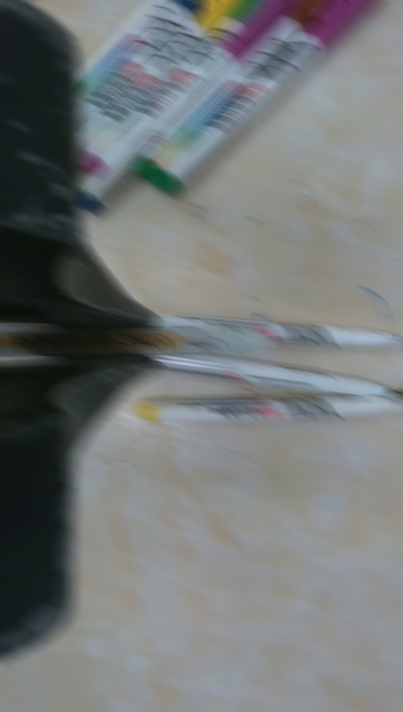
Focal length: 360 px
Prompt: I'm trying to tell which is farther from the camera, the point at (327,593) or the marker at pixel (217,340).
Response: point at (327,593)

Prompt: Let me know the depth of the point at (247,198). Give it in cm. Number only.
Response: 18.4

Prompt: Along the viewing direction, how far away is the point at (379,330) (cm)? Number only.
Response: 18.3

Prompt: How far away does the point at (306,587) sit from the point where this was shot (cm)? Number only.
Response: 19.1

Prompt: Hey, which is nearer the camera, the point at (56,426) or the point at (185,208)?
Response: point at (56,426)

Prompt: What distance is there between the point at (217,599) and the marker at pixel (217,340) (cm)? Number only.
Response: 14.8

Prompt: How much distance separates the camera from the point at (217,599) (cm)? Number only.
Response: 19.4

